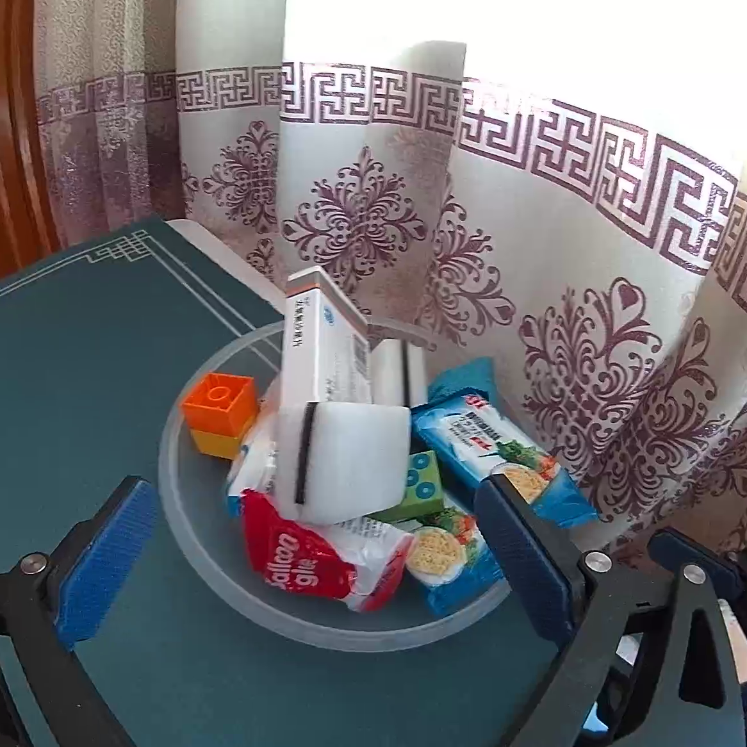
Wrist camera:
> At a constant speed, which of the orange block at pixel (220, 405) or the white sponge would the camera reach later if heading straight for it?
the orange block
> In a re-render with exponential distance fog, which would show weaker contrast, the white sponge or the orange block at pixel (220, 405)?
the orange block
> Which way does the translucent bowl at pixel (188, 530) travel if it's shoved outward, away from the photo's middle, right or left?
left
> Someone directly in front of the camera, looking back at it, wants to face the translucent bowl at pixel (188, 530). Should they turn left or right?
right
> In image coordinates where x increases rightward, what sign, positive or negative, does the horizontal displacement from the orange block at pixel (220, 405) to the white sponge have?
positive
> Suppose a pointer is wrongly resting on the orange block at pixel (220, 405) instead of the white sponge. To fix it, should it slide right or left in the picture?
right
